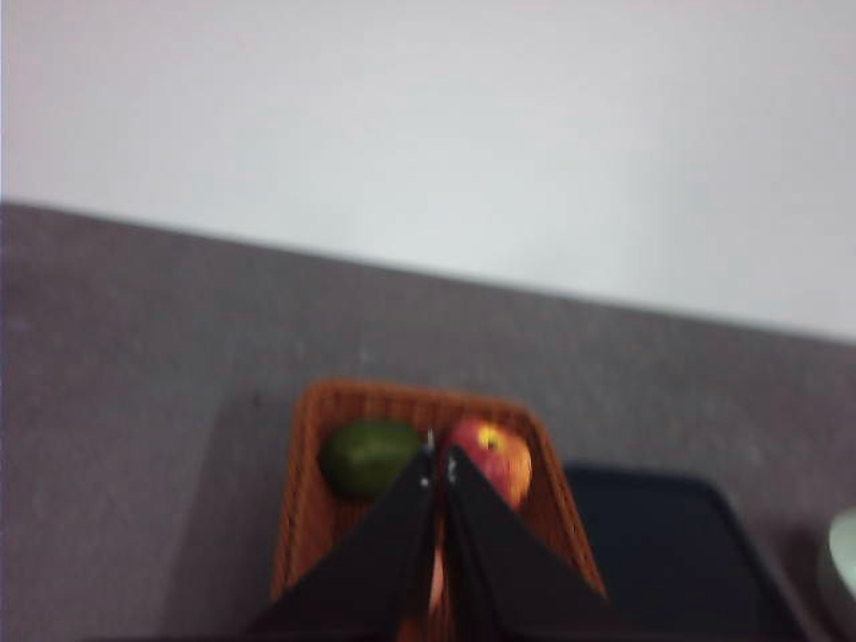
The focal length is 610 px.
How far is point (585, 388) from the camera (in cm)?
66.6
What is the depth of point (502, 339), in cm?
70.5
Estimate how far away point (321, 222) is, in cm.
74.5
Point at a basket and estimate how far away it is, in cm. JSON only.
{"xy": [316, 520], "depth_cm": 39.1}
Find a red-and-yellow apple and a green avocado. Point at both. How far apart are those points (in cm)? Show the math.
Red-and-yellow apple: at (495, 448), depth ≈ 42.8 cm
Green avocado: at (361, 460), depth ≈ 42.0 cm
Offset across the image ≈ 9.3 cm
Depth offset = 42.8 - 42.0 = 0.8 cm
Straight-line distance = sqrt(offset across the image^2 + depth offset^2) = sqrt(9.3^2 + 0.8^2) = 9.3 cm
